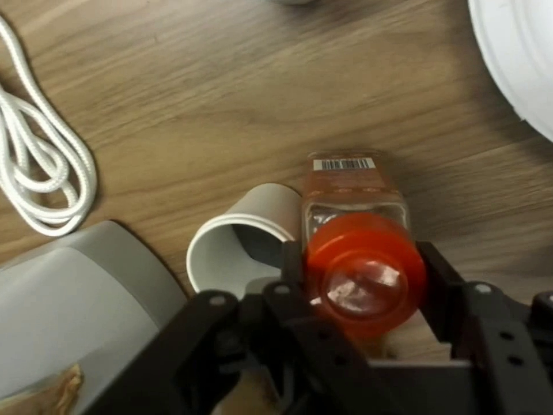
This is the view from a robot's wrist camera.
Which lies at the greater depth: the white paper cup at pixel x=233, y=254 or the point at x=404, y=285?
The white paper cup at pixel x=233, y=254.
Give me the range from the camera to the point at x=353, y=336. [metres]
0.16 metres.
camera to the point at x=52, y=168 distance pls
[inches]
11 inches.
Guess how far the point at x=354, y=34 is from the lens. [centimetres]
22 centimetres.
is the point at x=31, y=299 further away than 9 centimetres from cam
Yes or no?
Yes.
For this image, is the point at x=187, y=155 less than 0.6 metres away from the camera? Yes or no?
Yes.
